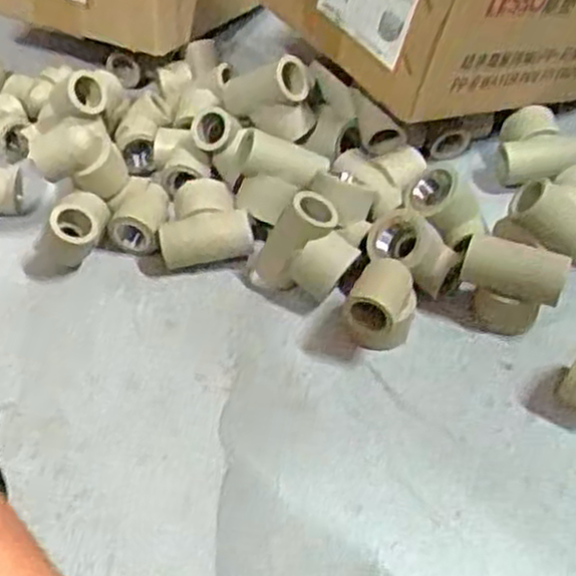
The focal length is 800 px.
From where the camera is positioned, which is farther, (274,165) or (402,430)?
(274,165)

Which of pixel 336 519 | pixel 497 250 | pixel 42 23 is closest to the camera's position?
pixel 336 519

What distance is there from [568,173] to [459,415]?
0.210m

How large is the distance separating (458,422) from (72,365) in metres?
0.250

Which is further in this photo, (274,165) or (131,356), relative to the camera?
(274,165)

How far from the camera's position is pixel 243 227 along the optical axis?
57.8 cm

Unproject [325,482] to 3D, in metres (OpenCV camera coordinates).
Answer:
(0.022, 0.114, 0.466)

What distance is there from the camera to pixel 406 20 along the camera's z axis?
1.790 feet

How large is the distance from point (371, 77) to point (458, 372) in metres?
0.223

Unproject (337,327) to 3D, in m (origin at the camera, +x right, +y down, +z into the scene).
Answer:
(0.033, 0.027, 0.537)

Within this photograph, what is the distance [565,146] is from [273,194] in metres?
0.227

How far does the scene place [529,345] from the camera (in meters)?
0.535

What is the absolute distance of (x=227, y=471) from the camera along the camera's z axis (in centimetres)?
47.3

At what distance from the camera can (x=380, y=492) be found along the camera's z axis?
1.514 feet

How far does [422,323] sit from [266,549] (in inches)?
7.59

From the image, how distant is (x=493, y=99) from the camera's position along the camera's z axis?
0.618 metres

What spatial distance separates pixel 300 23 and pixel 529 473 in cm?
37.6

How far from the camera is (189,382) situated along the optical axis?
0.516 meters

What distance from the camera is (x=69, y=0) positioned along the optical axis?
67.6 centimetres

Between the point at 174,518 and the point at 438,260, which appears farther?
the point at 438,260

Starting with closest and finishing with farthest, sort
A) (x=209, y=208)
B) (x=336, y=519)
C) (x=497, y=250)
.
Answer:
(x=336, y=519), (x=497, y=250), (x=209, y=208)

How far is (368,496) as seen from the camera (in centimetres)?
45.9

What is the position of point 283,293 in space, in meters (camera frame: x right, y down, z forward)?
(-0.003, 0.004, 0.563)
